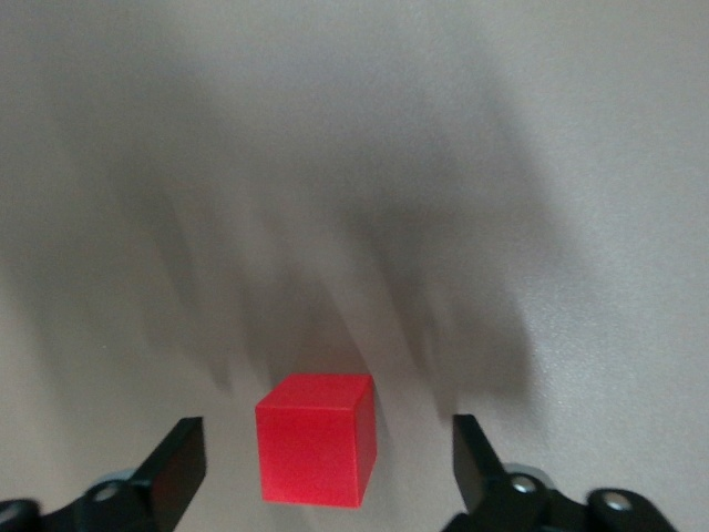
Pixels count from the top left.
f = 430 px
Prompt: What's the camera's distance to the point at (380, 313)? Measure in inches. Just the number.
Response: 6.6

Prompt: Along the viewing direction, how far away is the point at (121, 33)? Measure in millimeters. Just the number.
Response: 179

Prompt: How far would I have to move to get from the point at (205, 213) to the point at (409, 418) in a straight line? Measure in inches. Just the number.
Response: 4.6

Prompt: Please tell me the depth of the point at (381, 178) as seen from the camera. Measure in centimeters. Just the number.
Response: 16.1

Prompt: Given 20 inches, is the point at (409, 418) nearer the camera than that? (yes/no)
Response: Yes

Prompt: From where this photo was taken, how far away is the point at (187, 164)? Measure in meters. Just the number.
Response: 0.178

